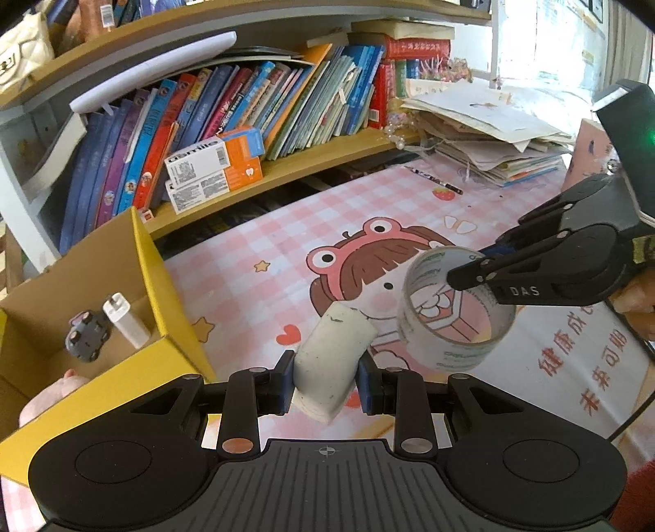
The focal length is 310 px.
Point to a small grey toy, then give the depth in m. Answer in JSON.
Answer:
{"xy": [88, 337], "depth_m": 0.270}

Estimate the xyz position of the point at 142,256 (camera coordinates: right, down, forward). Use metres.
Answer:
(-0.148, -0.021, 0.210)

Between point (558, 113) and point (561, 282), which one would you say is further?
point (558, 113)

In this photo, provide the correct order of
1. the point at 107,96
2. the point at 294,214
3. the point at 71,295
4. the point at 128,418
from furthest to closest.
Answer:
the point at 294,214 > the point at 71,295 > the point at 107,96 > the point at 128,418

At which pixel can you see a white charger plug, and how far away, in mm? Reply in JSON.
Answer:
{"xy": [124, 321], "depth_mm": 261}

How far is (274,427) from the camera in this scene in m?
0.228

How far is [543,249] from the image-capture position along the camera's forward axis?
0.137 meters

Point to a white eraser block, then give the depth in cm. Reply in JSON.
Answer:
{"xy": [331, 360], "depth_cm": 13.1}

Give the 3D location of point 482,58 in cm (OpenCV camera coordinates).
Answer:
(58.5, -85.2, 81.6)

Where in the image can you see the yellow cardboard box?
(162, 269)

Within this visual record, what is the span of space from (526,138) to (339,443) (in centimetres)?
46.3

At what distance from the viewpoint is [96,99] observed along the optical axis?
215mm

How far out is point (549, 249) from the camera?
5.28 inches

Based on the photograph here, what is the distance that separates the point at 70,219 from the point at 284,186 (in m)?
0.439

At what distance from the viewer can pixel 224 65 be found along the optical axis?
351mm

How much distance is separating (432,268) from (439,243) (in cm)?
16.5

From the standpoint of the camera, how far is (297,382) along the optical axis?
0.129m

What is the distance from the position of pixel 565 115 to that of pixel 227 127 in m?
1.449

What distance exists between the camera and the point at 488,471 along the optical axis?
4.7 cm

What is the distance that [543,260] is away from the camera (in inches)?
5.04

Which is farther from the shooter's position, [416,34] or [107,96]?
[416,34]
